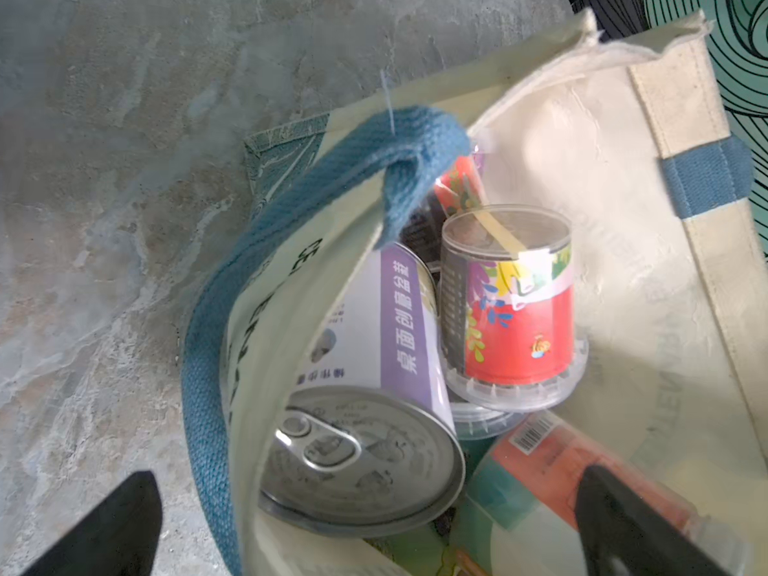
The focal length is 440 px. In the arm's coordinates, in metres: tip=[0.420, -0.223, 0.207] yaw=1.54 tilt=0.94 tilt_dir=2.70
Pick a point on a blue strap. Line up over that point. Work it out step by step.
Blue strap: pixel (710, 171)
Spot straight below the gripper: (289, 460)
Gap right in the image: about 0.242 m
Gap up in the image: about 0.139 m
Image right, in the arm's axes = (cos(yaw), sin(yaw)) = (cos(1.54), sin(1.54)) = (0.031, 1.000)
Image up, in the arm's axes = (-sin(yaw), cos(yaw)) = (-1.000, 0.031)
Move = gap right * image right + gap up * image up = 0.242 * (0.031, 1.000) + 0.139 * (-1.000, 0.031) = (-0.131, 0.246) m
Goal = tip + move = (0.420, -0.223) + (-0.131, 0.246) = (0.289, 0.023) m
Length of the move = sqrt((-0.131)^2 + 0.246^2) = 0.279 m
Already lined up (within 0.02 m)? 0.279 >= 0.02, so no
